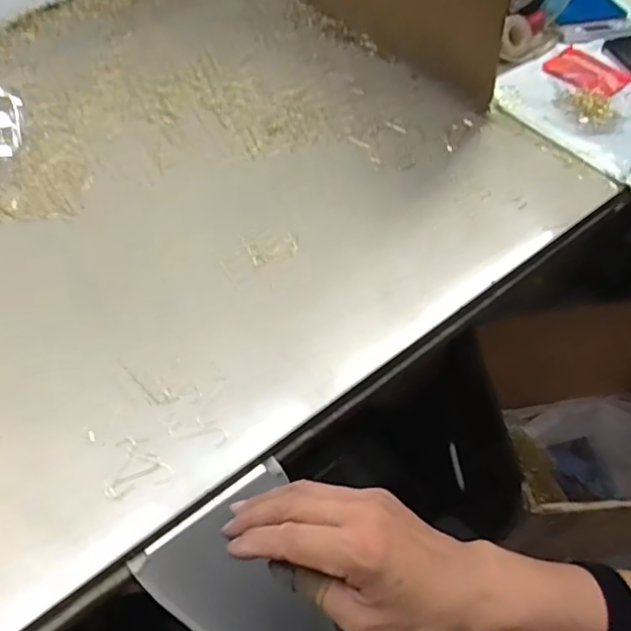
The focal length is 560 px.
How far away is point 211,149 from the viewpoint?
0.605 m

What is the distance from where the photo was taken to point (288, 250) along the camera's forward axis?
0.516 meters

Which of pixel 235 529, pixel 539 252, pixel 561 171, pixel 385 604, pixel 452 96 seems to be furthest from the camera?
pixel 452 96

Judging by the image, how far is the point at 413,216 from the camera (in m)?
0.556

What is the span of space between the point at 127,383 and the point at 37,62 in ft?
1.682

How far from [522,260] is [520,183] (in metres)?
0.108

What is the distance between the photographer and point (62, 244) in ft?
1.701

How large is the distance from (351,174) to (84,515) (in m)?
0.405

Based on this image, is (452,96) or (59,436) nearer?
(59,436)

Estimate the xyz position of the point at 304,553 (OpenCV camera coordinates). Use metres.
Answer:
(-0.006, 0.124, 0.289)

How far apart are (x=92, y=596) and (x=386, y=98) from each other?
1.910 feet

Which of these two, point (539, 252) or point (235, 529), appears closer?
point (235, 529)

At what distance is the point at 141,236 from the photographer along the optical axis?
0.519 meters

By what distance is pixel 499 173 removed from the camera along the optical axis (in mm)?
586

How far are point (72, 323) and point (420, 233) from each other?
324 mm

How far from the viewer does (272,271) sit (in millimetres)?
502

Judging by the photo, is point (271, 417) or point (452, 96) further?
point (452, 96)

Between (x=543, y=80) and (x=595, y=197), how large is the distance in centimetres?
19.2

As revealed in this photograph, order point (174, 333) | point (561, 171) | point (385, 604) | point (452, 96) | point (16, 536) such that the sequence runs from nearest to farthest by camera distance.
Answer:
point (385, 604), point (16, 536), point (174, 333), point (561, 171), point (452, 96)

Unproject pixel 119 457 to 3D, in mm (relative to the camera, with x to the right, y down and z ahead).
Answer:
(-141, 102, 400)

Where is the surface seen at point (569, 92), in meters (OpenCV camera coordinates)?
(0.292, -0.257, 0.648)

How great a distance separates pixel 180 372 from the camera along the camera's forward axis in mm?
440

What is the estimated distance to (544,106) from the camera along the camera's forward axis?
0.652 metres
